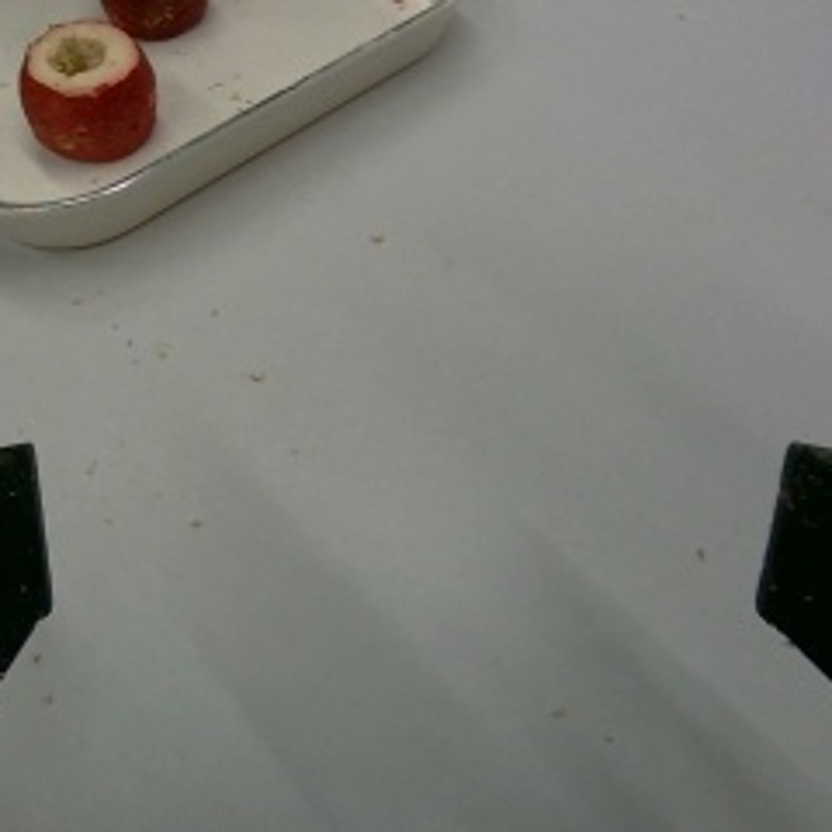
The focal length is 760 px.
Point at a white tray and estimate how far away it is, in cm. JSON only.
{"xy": [279, 60], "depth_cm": 19.5}
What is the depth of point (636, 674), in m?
0.119
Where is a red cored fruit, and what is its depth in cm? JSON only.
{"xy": [84, 81], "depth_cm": 16.1}
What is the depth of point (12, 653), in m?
0.082
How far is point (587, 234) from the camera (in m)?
0.168
